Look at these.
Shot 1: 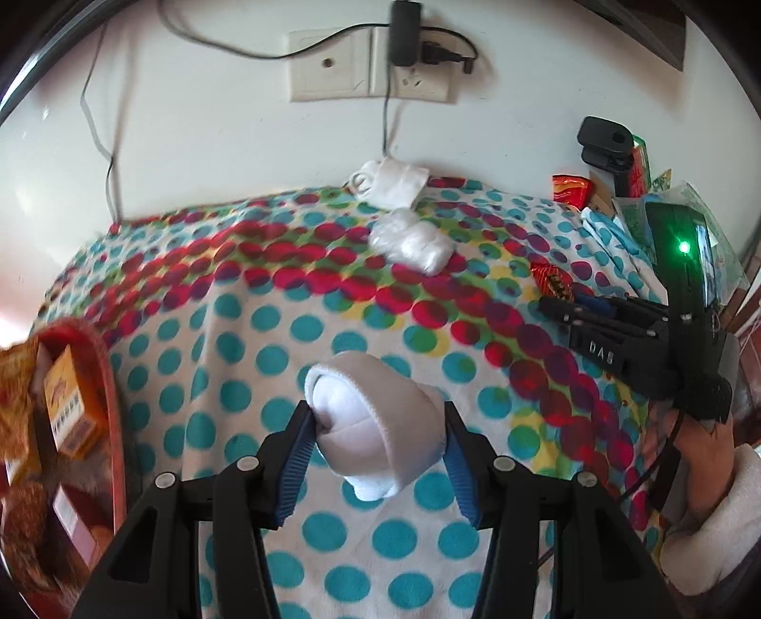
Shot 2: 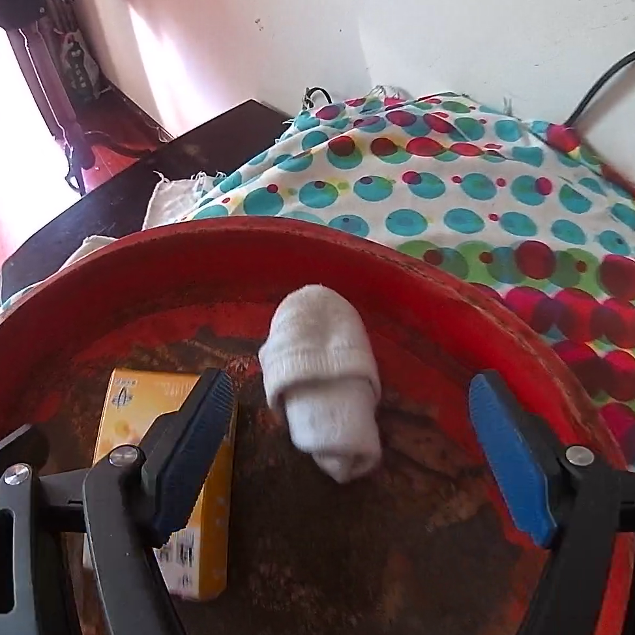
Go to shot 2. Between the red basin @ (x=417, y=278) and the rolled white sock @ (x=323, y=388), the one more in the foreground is the rolled white sock.
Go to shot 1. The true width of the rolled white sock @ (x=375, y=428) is 4.1 cm.
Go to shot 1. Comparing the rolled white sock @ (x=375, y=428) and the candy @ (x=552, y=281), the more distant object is the candy.
